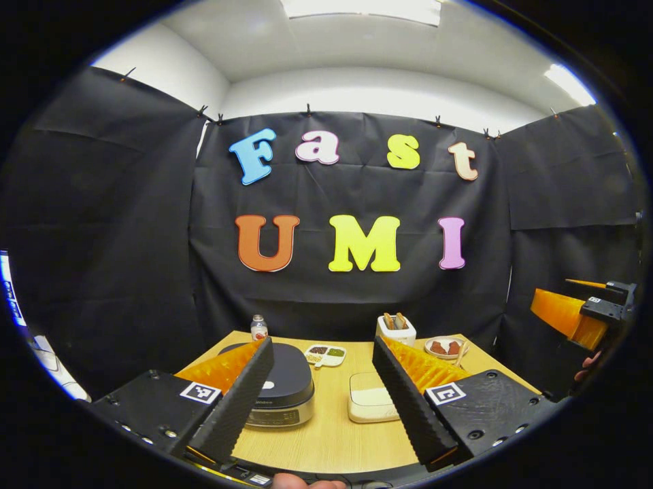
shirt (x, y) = not in view
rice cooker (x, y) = (x=278, y=391)
